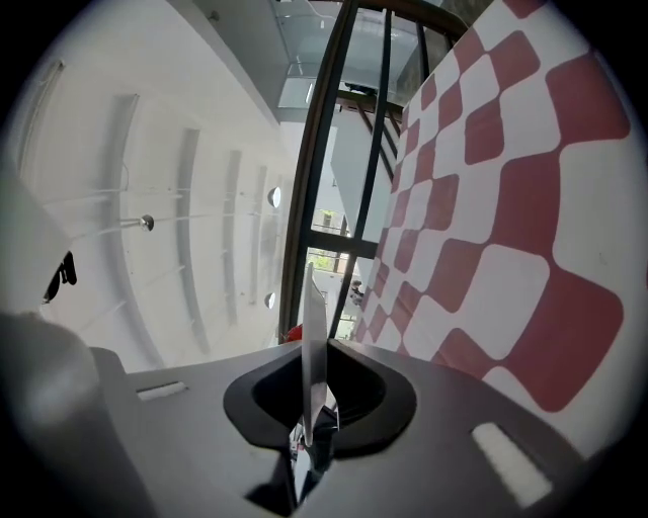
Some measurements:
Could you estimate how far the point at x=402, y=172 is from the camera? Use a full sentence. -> The depth of the point at x=402, y=172 is 12.8 in.
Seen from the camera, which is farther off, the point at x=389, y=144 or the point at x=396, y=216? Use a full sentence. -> Of the point at x=389, y=144 and the point at x=396, y=216, the one with the larger depth is the point at x=389, y=144.
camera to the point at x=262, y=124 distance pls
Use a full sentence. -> The photo places the point at x=262, y=124 at a depth of 87.3 in.
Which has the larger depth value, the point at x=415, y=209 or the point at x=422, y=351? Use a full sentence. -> Depth comparison of the point at x=415, y=209 and the point at x=422, y=351: the farther is the point at x=415, y=209.
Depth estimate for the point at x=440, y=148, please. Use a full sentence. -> Relative to the camera, the point at x=440, y=148 sits at a depth of 7.2 in.
